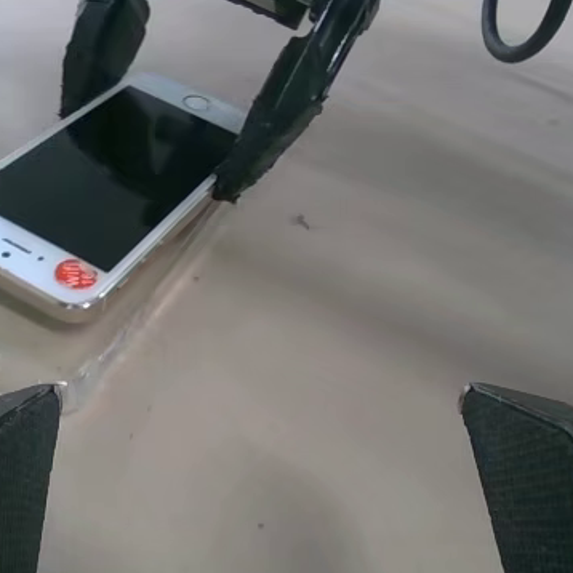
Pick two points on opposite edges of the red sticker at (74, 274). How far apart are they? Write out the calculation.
Physical size: about 1.0 cm
Edges: (58, 265), (92, 285)
Apparent size = sqrt((92 - 58)^2 + (285 - 265)^2) = 39 px
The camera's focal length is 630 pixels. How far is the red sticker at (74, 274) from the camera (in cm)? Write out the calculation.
Distance = focal length * physical size / apparent size = 630 * 1.0 / 39 = 16.2 cm
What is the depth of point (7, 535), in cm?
7.7
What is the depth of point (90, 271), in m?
0.166
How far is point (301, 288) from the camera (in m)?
0.195
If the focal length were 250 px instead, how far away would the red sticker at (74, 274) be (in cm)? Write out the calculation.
Distance = focal length * physical size / apparent size = 250 * 1.0 / 39 = 6.4 cm
